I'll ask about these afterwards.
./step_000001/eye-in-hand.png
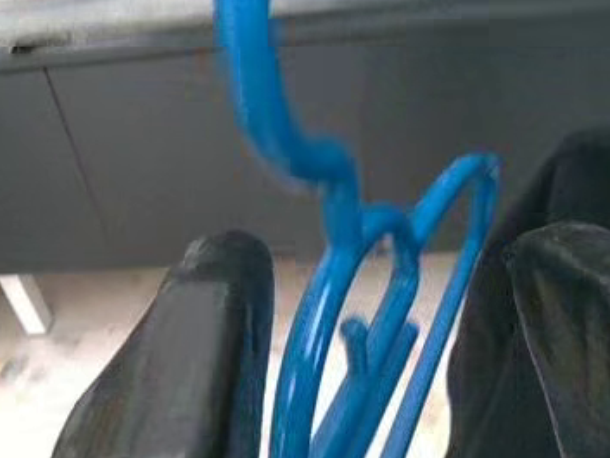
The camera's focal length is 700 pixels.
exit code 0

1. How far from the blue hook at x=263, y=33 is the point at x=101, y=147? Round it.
About 34 inches, straight-line.
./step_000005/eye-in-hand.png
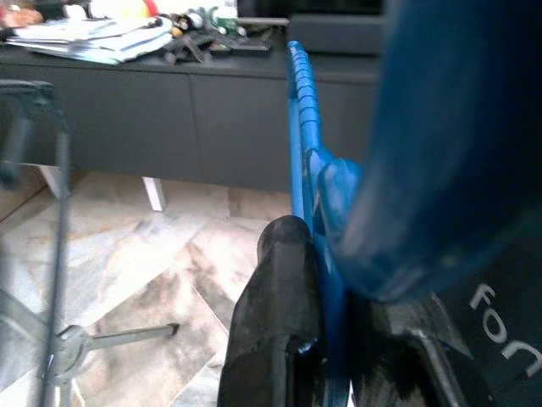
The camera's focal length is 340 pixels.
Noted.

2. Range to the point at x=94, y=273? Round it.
I'd say 42 inches.
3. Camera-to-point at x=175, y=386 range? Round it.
That's 31 inches.
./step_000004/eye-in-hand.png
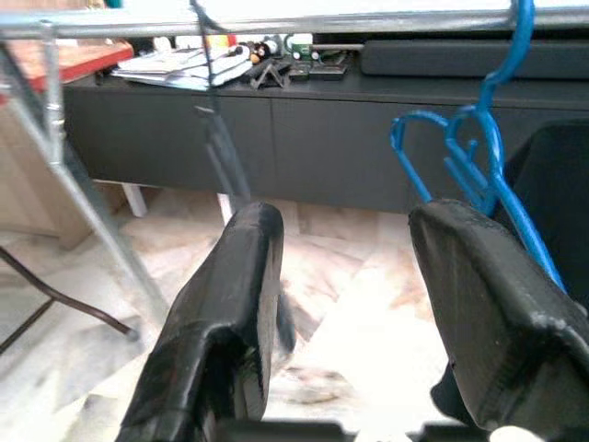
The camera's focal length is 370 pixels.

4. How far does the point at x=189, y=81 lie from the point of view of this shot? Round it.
Depth: 40 inches.
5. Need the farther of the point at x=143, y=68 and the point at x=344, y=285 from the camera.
Probably the point at x=344, y=285.
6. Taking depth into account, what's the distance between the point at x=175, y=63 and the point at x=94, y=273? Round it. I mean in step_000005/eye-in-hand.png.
Close to 27 inches.
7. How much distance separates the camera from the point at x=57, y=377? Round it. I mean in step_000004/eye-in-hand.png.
I'd estimate 38 inches.
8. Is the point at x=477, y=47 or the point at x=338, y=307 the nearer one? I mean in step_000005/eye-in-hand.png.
The point at x=477, y=47 is in front.
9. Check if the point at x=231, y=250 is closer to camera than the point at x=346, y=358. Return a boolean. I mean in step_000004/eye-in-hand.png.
true
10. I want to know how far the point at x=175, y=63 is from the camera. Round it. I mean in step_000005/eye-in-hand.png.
The point at x=175, y=63 sits about 33 inches away.
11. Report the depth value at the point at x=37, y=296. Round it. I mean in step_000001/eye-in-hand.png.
Roughly 50 inches from the viewpoint.
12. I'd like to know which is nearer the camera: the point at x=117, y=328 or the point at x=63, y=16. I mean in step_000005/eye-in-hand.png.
The closer one is the point at x=117, y=328.
